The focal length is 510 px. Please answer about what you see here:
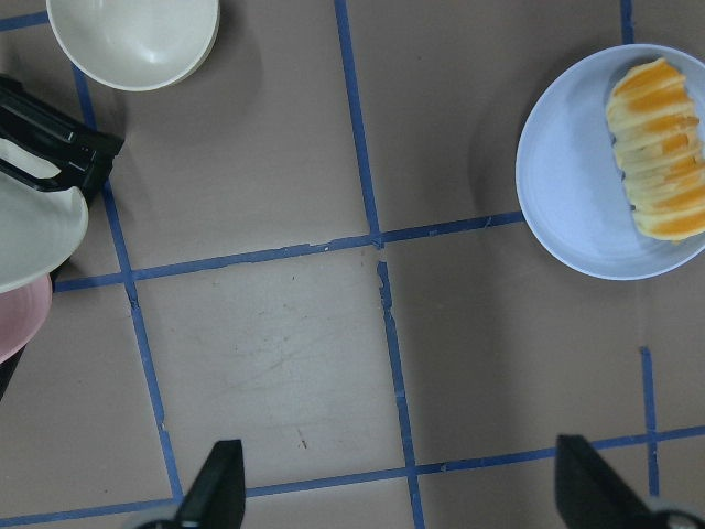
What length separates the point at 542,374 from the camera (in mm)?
497

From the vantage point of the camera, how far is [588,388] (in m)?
0.499

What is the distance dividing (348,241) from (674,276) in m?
0.309

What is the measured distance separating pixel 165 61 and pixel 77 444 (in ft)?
1.274

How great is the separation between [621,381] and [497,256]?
0.177 meters

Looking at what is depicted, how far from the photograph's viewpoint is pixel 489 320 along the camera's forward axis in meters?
0.490

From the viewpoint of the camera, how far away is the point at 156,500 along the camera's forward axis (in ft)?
1.734

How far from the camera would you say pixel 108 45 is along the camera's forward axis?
1.443ft

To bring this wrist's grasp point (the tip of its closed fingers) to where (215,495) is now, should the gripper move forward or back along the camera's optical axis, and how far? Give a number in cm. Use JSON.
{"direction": "back", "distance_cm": 4.2}

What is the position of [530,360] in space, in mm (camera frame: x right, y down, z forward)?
(168, 95, 496)

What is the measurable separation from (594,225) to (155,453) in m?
0.485

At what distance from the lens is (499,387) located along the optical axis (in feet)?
1.643

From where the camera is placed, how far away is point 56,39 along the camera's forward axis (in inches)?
17.84

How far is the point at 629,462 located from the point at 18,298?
1.942 feet

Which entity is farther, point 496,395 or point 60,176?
point 496,395

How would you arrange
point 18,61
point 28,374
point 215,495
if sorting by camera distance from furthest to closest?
point 28,374, point 18,61, point 215,495

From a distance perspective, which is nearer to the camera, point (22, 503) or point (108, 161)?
point (108, 161)

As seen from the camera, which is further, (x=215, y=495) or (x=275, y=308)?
(x=275, y=308)

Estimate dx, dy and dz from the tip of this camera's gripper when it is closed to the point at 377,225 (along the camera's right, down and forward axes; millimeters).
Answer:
(7, -94, 316)

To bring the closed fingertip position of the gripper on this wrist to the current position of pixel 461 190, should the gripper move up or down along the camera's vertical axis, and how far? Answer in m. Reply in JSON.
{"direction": "up", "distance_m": 0.126}

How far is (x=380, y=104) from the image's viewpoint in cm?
45.8

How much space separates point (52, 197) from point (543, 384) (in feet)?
1.590

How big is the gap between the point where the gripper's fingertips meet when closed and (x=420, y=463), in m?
0.387

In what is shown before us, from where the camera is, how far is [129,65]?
17.35 inches

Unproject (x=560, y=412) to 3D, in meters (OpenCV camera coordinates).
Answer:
(0.200, 0.147, 0.504)

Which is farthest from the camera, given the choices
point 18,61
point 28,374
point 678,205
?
point 28,374

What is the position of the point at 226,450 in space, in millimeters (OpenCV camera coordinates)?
(-35, 51, 138)
